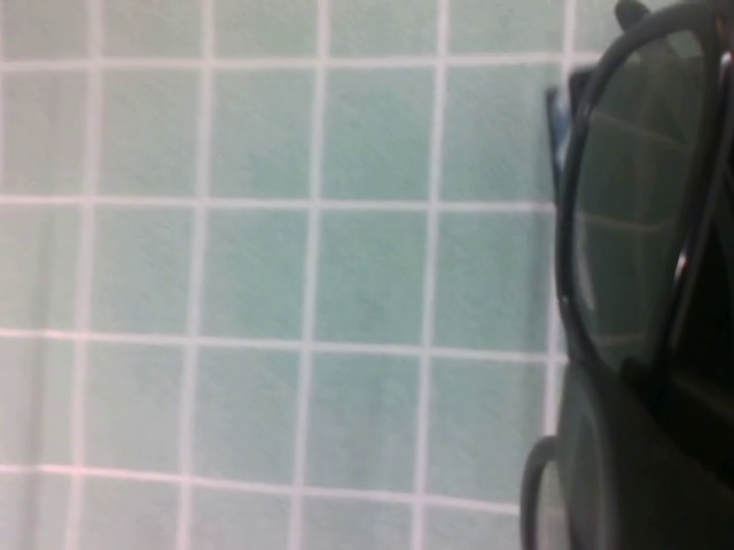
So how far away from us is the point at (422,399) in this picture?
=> Approximately 22.6 cm
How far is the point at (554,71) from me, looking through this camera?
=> Approximately 22.3 cm
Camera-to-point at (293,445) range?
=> Approximately 23.1 cm
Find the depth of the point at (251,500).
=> Approximately 23.3 cm
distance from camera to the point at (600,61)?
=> Approximately 22.0 cm
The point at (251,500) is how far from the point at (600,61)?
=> Approximately 18.1 cm
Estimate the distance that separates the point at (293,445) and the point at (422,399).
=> Approximately 4.6 cm
